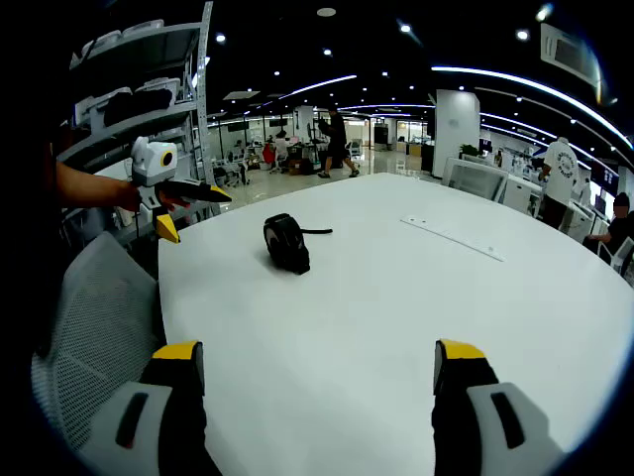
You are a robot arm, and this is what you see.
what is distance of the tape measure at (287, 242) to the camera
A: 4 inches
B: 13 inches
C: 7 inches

B: 13 inches

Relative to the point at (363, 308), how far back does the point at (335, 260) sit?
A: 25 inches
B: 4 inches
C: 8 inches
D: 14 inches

B: 4 inches

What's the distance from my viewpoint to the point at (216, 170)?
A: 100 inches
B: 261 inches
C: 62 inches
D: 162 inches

D: 162 inches

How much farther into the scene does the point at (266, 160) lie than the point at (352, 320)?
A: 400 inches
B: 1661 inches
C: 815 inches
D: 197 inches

D: 197 inches

